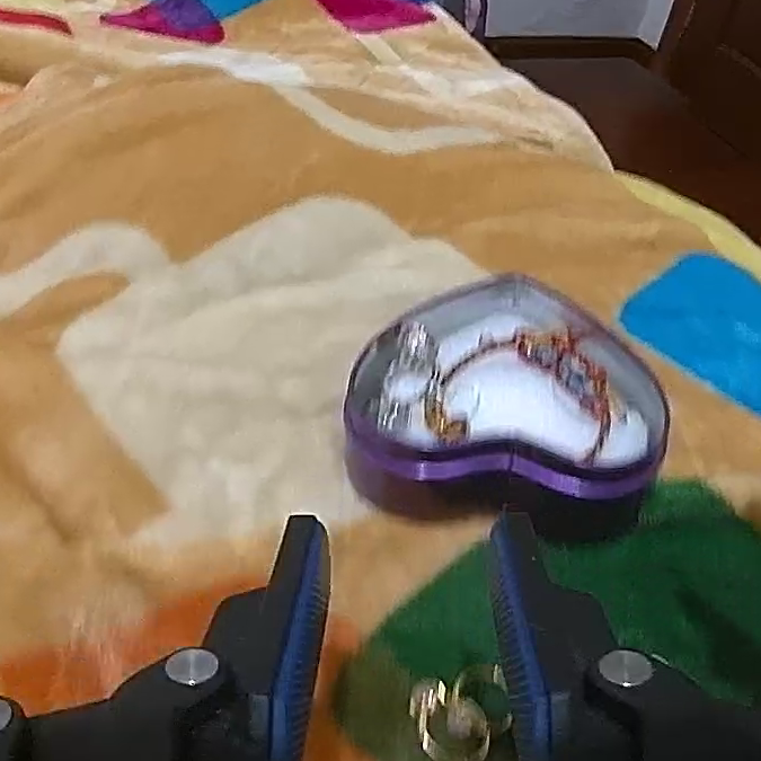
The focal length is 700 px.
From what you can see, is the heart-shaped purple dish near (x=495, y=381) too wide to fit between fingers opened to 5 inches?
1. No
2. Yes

1

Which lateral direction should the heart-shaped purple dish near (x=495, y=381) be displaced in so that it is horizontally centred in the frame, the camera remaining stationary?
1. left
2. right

1

